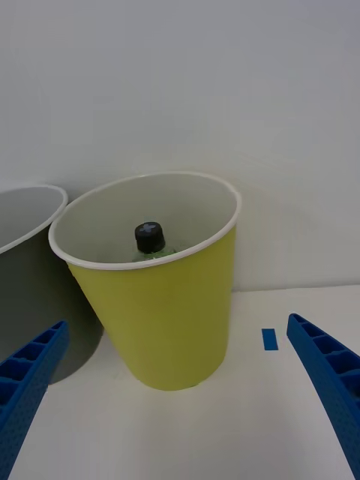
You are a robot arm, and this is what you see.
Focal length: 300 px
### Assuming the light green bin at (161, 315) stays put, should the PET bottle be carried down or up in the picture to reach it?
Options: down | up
down

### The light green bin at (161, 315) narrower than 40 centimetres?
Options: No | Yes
Yes

